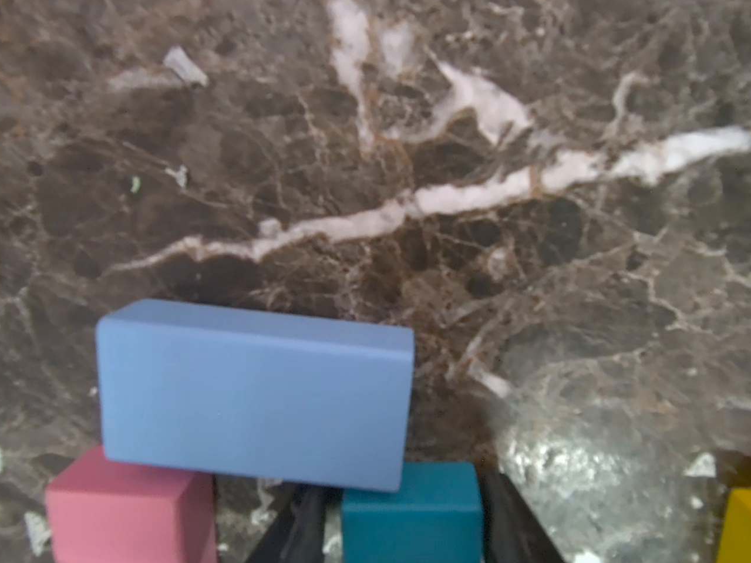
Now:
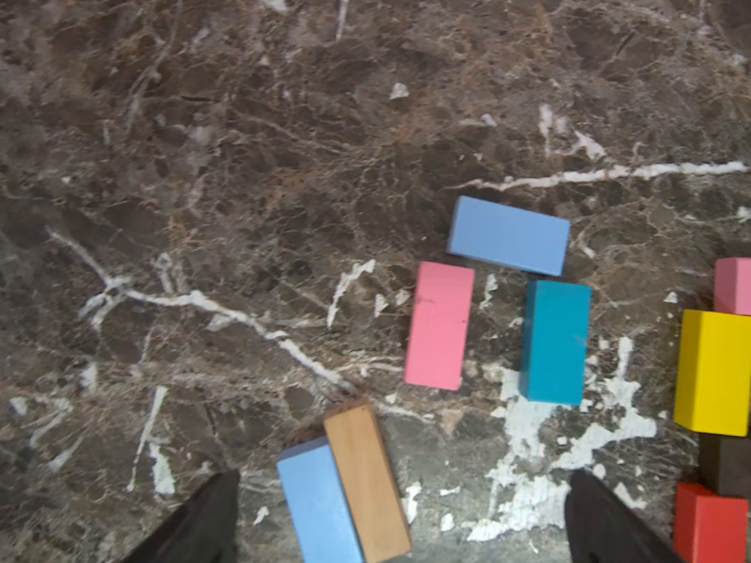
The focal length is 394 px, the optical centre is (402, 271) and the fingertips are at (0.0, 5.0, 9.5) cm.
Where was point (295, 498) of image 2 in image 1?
out of view
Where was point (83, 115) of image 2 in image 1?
out of view
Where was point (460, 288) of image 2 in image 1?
[148, 545]
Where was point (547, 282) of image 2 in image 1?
[372, 507]
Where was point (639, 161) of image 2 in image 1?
[630, 133]
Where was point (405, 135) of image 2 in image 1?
out of view
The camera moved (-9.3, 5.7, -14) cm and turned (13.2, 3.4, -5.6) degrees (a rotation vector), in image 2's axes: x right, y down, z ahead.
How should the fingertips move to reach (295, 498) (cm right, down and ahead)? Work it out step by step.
In image 1: out of view, so can't triangulate
Estimated depth ≈ 20.2 cm
Right of the camera ≈ -5.5 cm
Down from the camera ≈ 10.9 cm
Offset = (right, down, depth) − fingertips = (-5.5, 10.9, 20.2) − (0.0, 5.0, 9.5) = (-5.5, 5.9, 10.7) cm
Would closing now pinch that exact spot? no
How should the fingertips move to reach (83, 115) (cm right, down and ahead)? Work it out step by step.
In image 1: out of view, so can't triangulate
Estimated depth ≈ 21.7 cm
Right of the camera ≈ -17.6 cm
Down from the camera ≈ -8.1 cm
Offset = (right, down, depth) − fingertips = (-17.6, -8.1, 21.7) − (0.0, 5.0, 9.5) = (-17.6, -13.1, 12.2) cm
Would closing now pinch that exact spot? no
